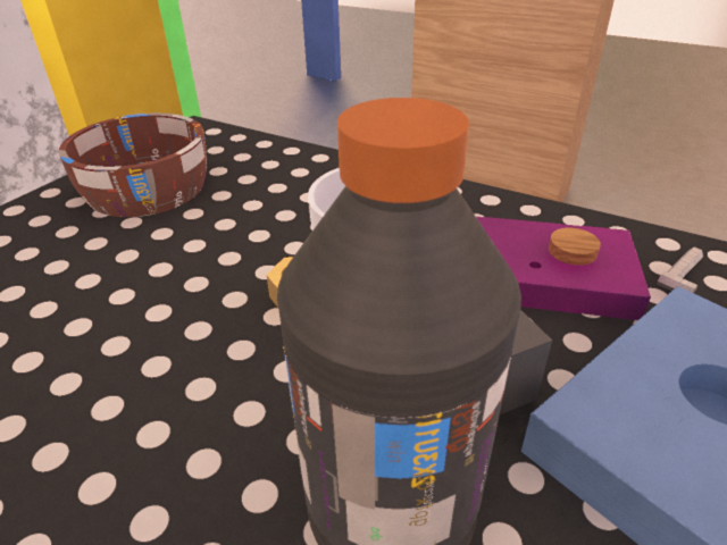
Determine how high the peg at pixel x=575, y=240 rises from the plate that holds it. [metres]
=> 0.008 m
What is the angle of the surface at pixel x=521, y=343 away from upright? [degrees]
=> 89 deg
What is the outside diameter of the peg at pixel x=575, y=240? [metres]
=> 0.028 m
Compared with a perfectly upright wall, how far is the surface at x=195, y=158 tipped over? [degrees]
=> 3 deg
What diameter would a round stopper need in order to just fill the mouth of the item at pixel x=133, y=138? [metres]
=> 0.092 m
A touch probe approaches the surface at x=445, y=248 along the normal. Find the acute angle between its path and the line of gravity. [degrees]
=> 57 deg
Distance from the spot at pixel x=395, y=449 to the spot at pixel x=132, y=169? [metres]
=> 0.301 m
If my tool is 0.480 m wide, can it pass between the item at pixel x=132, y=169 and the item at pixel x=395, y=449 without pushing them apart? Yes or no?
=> no
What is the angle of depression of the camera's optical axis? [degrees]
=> 37 deg
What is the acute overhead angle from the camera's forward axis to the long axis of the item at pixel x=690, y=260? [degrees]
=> 47 deg
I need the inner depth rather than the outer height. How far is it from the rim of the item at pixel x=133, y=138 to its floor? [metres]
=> 0.037 m
